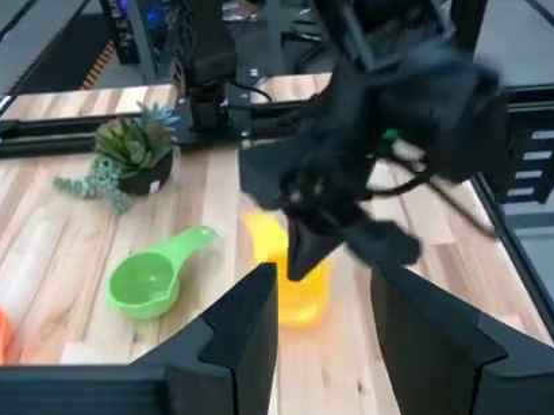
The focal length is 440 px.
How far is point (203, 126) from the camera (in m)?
0.67
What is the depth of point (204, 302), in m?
0.49
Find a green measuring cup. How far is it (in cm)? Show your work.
Location: (145, 279)
Edge pixels: (125, 314), (180, 232)
Span in the image = sqrt((180 - 125)^2 + (314 - 232)^2) = 99 px
True span: about 10.8 cm
Distance = focal length * true span / span in the image = 440 * 10.8 / 99 = 48.0 cm
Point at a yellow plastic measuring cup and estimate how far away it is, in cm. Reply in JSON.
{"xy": [303, 295], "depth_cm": 45.1}
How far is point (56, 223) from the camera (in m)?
0.58
